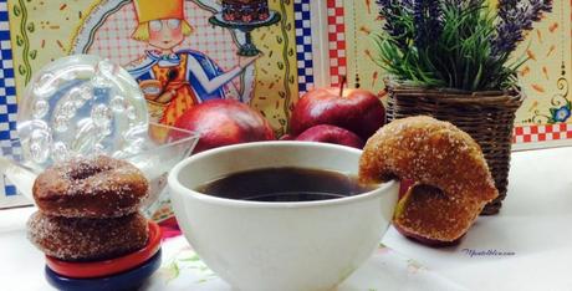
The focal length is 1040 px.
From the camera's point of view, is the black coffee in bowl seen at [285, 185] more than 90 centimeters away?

No

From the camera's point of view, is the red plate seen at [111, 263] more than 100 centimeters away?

No

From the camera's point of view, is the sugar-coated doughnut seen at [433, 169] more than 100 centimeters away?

No

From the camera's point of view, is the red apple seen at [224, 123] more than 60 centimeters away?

Yes

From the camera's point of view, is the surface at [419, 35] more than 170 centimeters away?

No

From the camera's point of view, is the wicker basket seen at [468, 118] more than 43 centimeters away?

Yes

